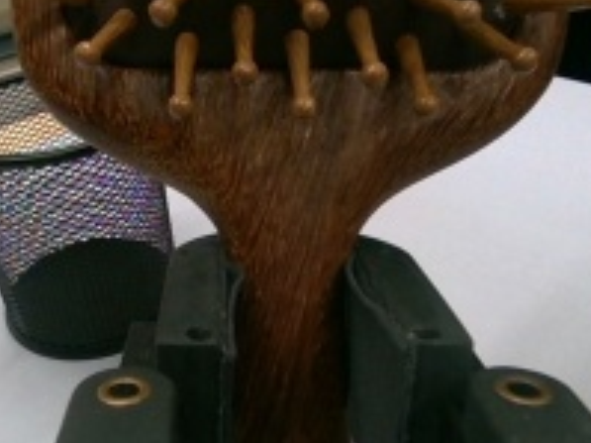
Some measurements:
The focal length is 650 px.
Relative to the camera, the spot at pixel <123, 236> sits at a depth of 242mm.
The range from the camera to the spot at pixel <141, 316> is 265mm.
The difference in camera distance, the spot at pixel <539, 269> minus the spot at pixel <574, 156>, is -95mm.
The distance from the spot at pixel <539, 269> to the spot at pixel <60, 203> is 219mm.
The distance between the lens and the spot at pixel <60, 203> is 223mm.
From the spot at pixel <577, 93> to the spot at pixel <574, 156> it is 98mm.
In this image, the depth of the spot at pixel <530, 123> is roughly 449mm.
